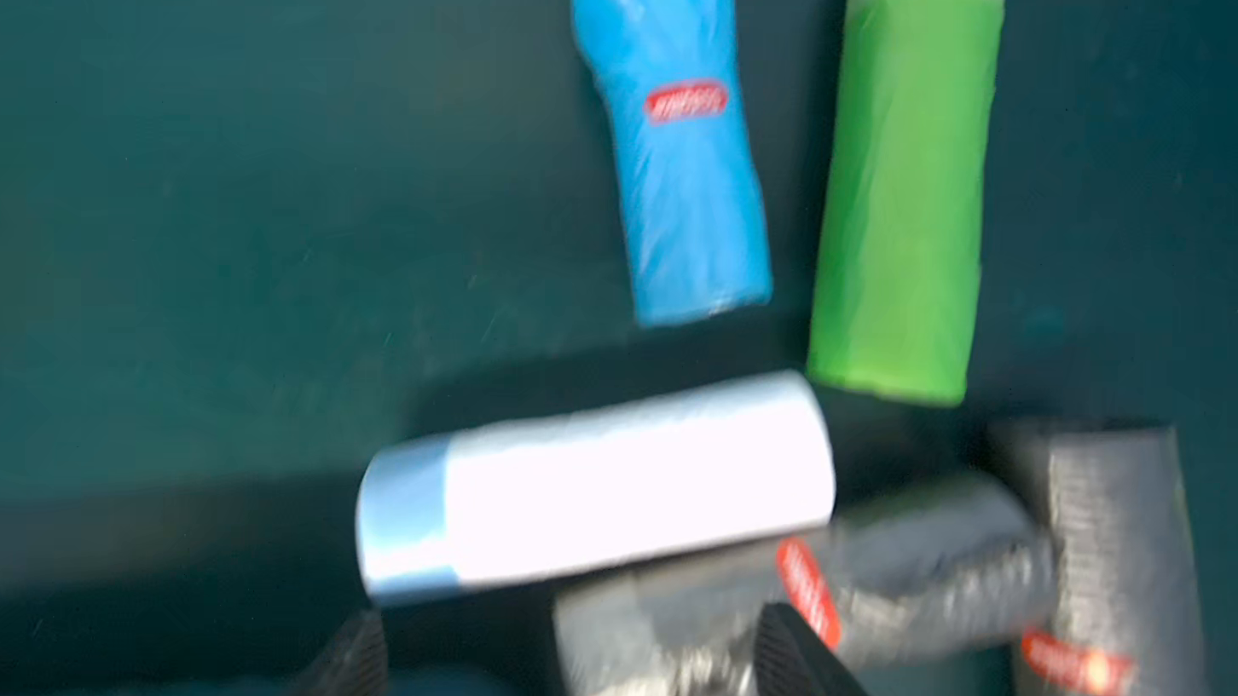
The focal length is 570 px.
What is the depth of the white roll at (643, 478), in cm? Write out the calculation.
Actual span ~ 15.2 cm
Endpoints: (357, 531), (829, 445)
Span in the image = sqrt((829 - 357)**2 + (531 - 445)**2) = 480 px
Distance from the camera = focal length * actual span / span in the image = 570 * 15.2 / 480 = 18.1 cm
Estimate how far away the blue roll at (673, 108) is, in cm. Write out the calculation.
Actual span ~ 4.2 cm
Endpoints: (609, 117), (740, 99)
Span in the image = sqrt((740 - 609)**2 + (117 - 99)**2) = 132 px
Distance from the camera = focal length * actual span / span in the image = 570 * 4.2 / 132 = 18.1 cm
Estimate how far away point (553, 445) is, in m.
0.184
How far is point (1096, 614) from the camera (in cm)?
17.5
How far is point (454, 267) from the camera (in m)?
0.225
